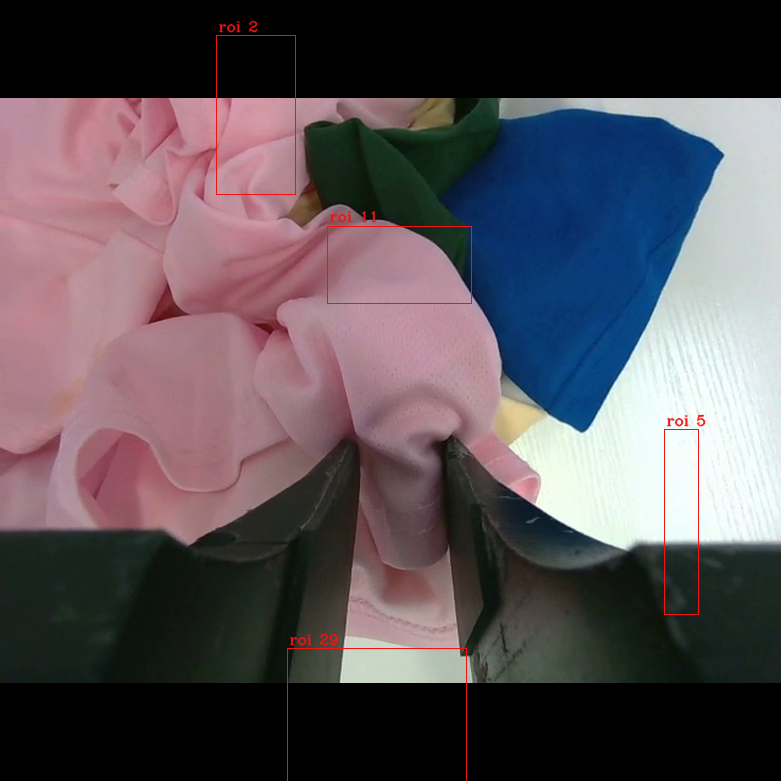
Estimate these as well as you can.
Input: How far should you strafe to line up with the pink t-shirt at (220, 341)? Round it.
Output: left: 6 cm
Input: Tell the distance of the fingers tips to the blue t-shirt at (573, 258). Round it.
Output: 10 cm
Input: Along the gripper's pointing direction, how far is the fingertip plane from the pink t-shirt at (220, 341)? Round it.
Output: 4 cm
